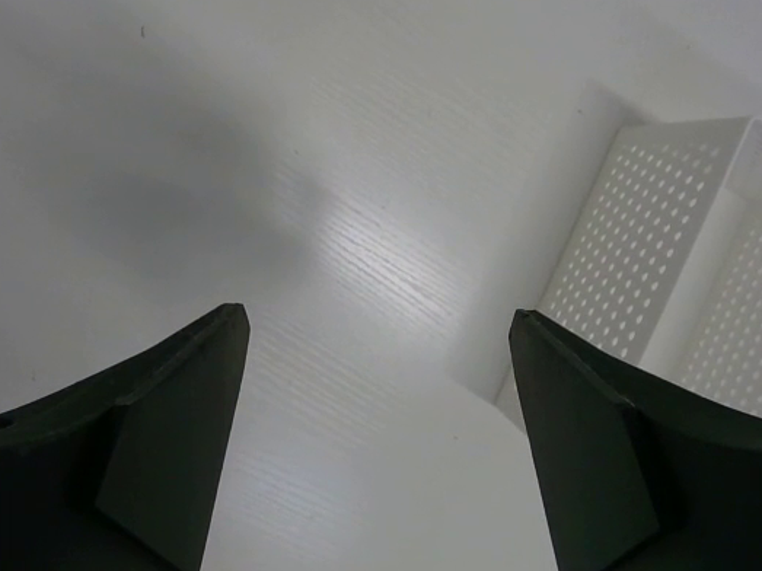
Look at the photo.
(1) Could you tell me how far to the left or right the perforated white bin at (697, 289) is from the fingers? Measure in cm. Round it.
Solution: For the fingers to line up with the perforated white bin at (697, 289), the hand should shift 22 centimeters to the right.
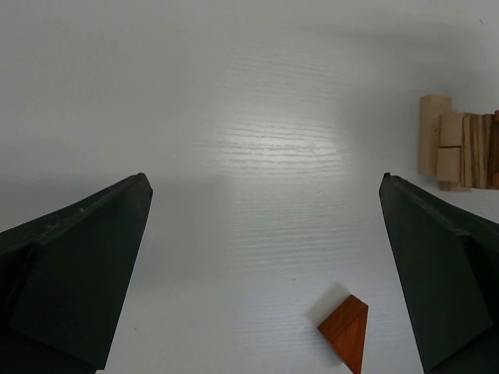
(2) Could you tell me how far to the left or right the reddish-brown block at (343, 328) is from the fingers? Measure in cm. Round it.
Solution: For the fingers to line up with the reddish-brown block at (343, 328), the hand should shift 6 centimeters to the right.
